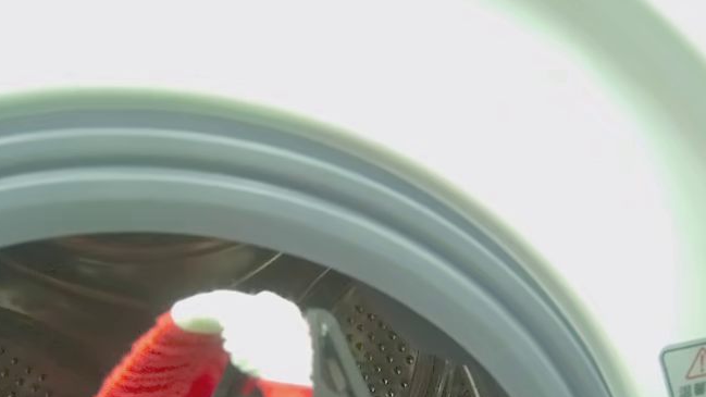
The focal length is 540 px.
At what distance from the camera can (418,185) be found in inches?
5.39

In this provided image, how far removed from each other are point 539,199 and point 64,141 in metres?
0.120

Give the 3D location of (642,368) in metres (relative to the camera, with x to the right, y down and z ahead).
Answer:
(0.082, 0.049, 0.156)

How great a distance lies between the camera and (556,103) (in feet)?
0.474

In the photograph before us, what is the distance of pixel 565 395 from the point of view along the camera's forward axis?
14.9 cm

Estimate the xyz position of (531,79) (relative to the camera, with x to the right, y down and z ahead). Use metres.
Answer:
(0.044, -0.029, 0.142)

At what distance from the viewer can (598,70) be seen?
145mm

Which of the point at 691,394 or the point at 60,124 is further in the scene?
the point at 691,394

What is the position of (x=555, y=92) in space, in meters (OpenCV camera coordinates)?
(0.051, -0.026, 0.144)

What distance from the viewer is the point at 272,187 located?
0.422ft

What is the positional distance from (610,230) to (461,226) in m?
0.044

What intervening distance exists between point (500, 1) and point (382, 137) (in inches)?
1.73

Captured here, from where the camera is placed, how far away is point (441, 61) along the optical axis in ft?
0.446

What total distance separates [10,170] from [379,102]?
8.9cm

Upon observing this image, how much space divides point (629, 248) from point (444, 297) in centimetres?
5.5

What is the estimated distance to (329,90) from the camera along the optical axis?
0.424 feet

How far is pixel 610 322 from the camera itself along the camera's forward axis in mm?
152

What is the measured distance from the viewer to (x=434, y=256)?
13.8 centimetres

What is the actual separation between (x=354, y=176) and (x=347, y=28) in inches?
1.39
